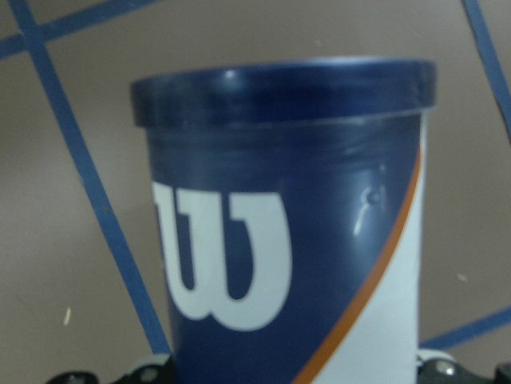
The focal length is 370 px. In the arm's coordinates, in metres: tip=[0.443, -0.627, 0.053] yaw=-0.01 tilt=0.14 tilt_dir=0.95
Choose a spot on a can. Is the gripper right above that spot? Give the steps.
Can: pixel (288, 164)
Going straight down, the gripper lands at: (269, 290)
Offset right in the picture ≈ -0.011 m (measured in the arm's xy plane; from this camera angle, the point appears right of the landing spot)
Offset up in the picture ≈ 0.063 m
Picture right, in the arm's axes = (cos(yaw), sin(yaw)) = (cos(-0.01), sin(-0.01)) = (1.000, -0.010)
Picture up, in the arm's axes = (-sin(yaw), cos(yaw)) = (0.010, 1.000)
Move = offset right · picture right + offset up · picture up = -0.011 · (1.000, -0.010) + 0.063 · (0.010, 1.000) = (-0.010, 0.063) m
Target = tip + move = (0.443, -0.627) + (-0.010, 0.063) = (0.433, -0.564) m
Length of the move = √((-0.010)² + 0.063²) = 0.064 m
Lined up (within 0.02 m)? 0.064 ≥ 0.02, so no
